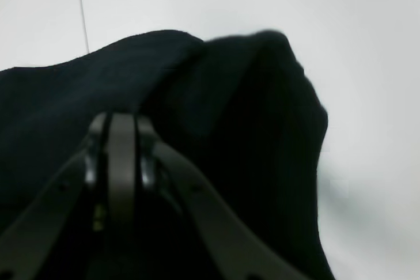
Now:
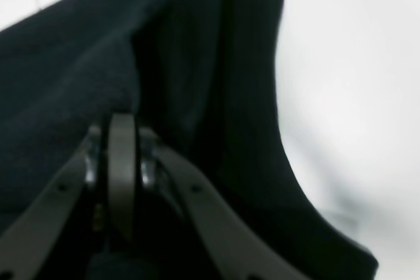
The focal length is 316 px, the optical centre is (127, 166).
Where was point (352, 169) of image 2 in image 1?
[364, 268]
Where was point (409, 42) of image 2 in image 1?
[411, 167]
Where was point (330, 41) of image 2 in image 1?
[345, 158]
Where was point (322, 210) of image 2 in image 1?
out of view
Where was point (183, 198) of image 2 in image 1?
on the gripper
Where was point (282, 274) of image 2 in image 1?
on the gripper
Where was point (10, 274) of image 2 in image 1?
on the gripper
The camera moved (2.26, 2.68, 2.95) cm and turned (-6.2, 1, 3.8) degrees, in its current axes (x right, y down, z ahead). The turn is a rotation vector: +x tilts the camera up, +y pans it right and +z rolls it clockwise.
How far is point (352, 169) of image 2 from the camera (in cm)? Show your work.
In image 1: (364, 268)
Lens distortion: small
Without the rotation = (364, 268) rotated by (6.2, -1, -3.8) degrees = (355, 215)
Disparity in y = 215 − 169 = 46 px
Pixels from centre = 215 − 166 = 49 px
Depth = (focal length × move down − pixels from centre × move ahead) / disparity = (316 × 2.68 − 49 × 2.95) / 46 = (846.88 − 144.55) / 46 = 702.33 / 46 = 15.3 cm
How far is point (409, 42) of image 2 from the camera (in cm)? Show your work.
In image 1: (411, 167)
Lens distortion: too large to triangulate
Depth ≈ 13.5 cm
